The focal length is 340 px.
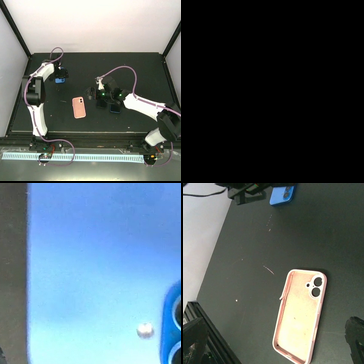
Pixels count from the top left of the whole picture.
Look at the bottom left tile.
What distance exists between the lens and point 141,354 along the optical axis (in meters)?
0.115

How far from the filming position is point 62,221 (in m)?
0.110

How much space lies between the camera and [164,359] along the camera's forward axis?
11.2cm

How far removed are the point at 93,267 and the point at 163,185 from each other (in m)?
0.035

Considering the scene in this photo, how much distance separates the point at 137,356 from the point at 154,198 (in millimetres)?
54

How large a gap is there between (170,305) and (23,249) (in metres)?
0.054

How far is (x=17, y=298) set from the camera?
12.6 centimetres

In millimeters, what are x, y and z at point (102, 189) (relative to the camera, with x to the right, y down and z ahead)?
(4, -26, 106)

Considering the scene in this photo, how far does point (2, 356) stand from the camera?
0.101m

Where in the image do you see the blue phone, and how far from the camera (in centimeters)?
(134, 202), 10.5 centimeters

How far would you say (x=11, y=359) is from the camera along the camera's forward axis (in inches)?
5.19

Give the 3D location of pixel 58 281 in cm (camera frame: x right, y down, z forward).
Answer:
(-1.0, 0.3, 11.4)

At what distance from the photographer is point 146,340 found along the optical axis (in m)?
0.114

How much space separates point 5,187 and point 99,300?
0.161 feet

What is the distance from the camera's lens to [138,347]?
114 millimetres
